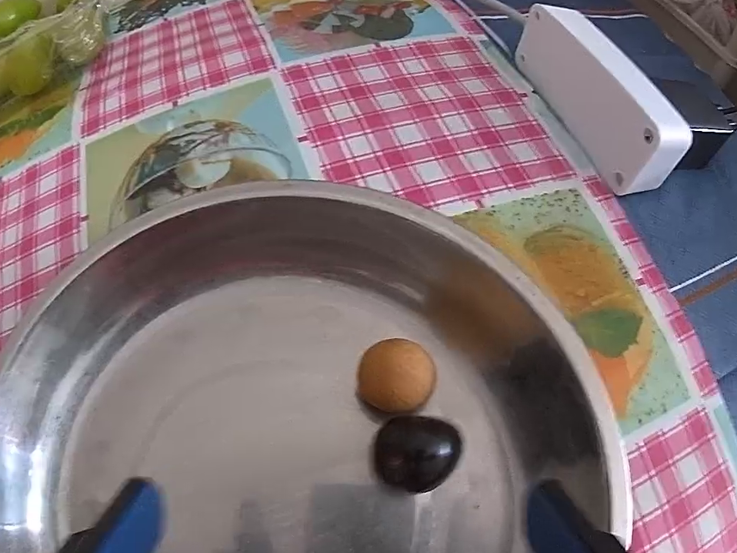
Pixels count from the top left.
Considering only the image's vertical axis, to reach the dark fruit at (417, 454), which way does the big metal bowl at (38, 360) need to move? down
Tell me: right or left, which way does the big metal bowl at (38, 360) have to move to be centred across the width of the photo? right
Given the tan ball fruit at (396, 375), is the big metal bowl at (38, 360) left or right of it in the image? left
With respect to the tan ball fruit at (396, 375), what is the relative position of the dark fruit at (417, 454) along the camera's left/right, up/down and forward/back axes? 0.6 cm right; 2.5 cm down; 0.7 cm back
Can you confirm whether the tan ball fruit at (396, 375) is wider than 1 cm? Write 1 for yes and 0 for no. 1
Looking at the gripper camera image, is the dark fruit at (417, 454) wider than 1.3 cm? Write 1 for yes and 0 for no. 1
